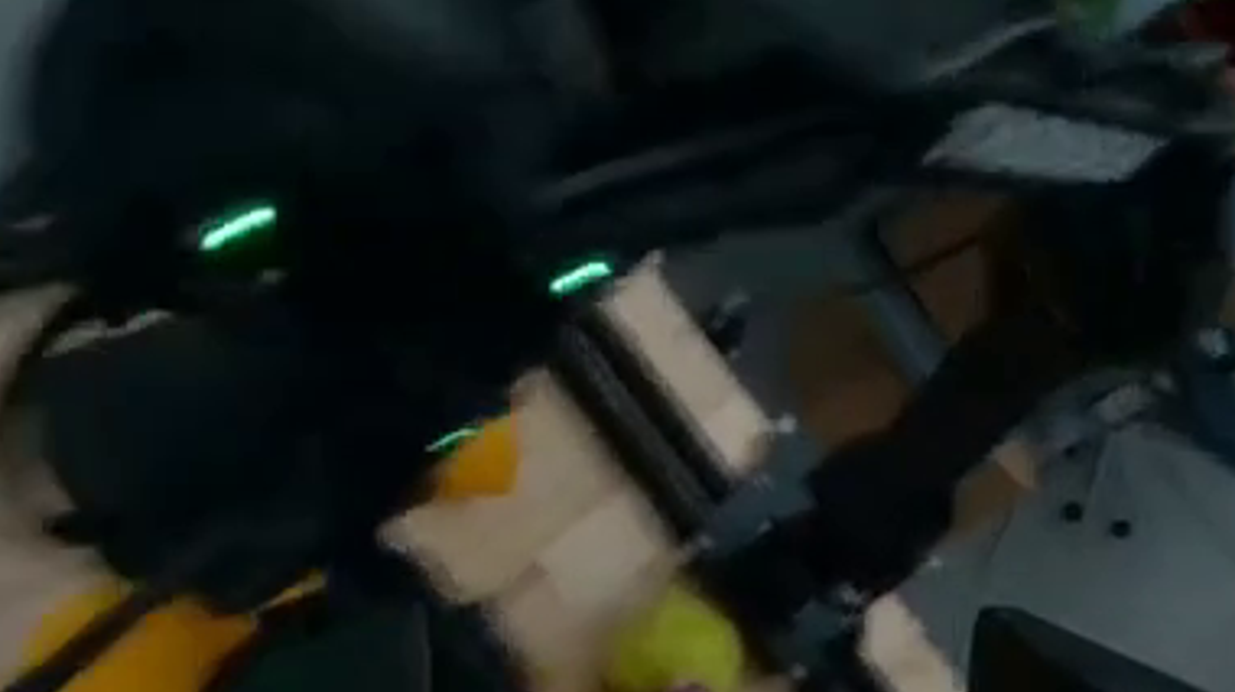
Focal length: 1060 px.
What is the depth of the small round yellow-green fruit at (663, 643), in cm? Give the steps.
Real size ≈ 7.8 cm
Opposite edges: (602, 649), (738, 636)
Size in the image = sqrt((738 - 602)^2 + (649 - 636)^2) = 137 px
Distance from the camera = focal length * real size / size in the image = 1060 * 7.8 / 137 = 60.4 cm
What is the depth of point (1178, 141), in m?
0.30
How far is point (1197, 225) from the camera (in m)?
0.35
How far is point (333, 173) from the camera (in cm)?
17.4
